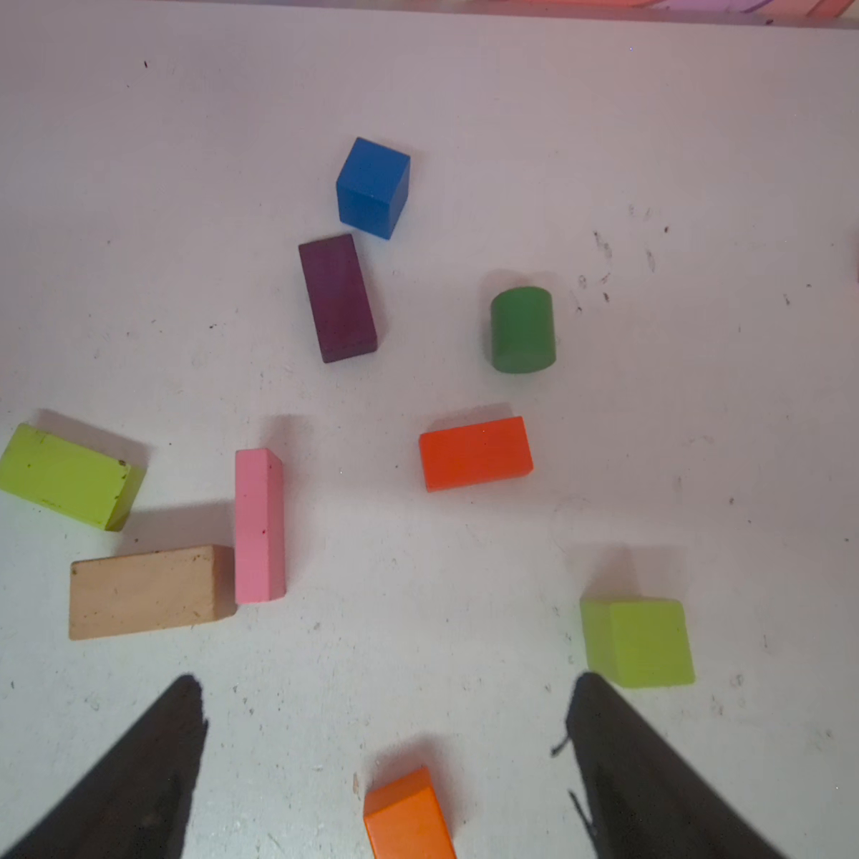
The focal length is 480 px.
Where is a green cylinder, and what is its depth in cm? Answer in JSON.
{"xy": [522, 329], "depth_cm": 23.0}
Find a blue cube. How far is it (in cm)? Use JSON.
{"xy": [373, 187], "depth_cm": 24.6}
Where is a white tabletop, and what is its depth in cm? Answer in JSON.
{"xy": [761, 447], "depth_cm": 24.3}
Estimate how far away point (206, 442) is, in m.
0.24
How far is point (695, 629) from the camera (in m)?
0.22
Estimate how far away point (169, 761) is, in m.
0.08
